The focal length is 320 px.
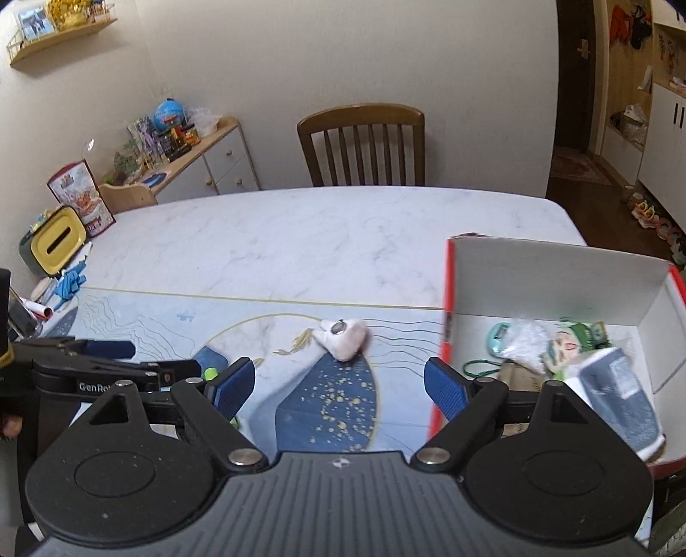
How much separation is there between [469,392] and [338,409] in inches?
9.08

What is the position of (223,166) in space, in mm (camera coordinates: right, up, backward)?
(-442, 458, -1105)

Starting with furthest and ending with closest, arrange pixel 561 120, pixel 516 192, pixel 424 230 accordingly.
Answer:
pixel 561 120
pixel 516 192
pixel 424 230

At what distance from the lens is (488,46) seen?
794 millimetres

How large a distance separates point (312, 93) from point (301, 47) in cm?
19.6

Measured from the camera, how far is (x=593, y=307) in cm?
28.5

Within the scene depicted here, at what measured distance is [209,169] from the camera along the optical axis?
3.365 feet

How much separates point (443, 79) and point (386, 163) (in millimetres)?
393

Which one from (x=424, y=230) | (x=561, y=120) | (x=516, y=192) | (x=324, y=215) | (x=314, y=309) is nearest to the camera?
(x=314, y=309)

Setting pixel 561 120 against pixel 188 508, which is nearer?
pixel 188 508

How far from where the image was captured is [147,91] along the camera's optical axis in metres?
0.999

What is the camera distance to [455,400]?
99 mm

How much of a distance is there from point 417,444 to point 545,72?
125.7cm

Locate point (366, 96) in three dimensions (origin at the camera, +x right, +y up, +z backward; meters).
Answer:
(0.098, 0.704, -1.037)

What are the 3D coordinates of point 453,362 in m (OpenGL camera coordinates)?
(0.117, -0.079, -0.311)

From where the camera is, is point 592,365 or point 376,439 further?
point 376,439

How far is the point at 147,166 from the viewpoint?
0.967 metres

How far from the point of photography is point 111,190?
762 millimetres

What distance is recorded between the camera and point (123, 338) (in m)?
0.425

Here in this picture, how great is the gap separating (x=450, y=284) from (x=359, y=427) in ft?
0.514

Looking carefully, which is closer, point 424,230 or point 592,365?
point 592,365

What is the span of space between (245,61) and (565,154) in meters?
2.635

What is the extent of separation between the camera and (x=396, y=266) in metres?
0.431
